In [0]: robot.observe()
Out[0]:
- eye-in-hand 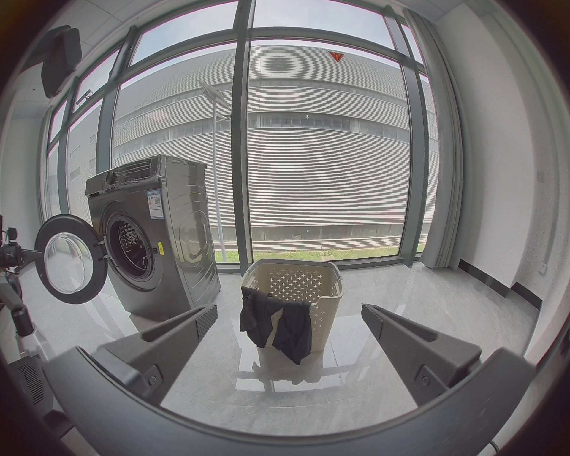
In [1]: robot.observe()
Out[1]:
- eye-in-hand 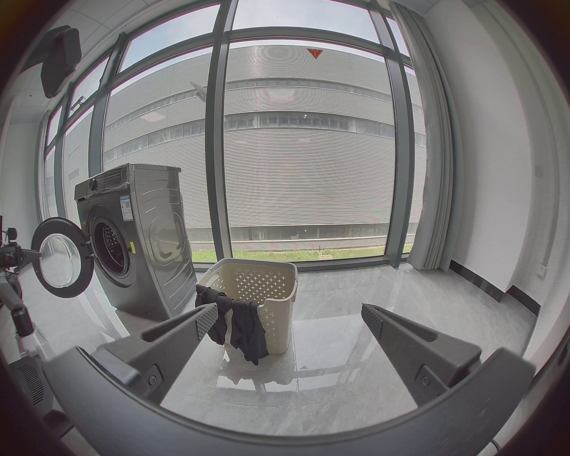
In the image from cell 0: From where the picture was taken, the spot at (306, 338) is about 475 millimetres away.
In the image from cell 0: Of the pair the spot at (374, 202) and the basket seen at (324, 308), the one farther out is the spot at (374, 202).
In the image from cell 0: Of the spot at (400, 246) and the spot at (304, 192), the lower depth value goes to the spot at (304, 192).
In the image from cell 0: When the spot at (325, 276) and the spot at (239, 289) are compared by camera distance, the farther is the spot at (239, 289).
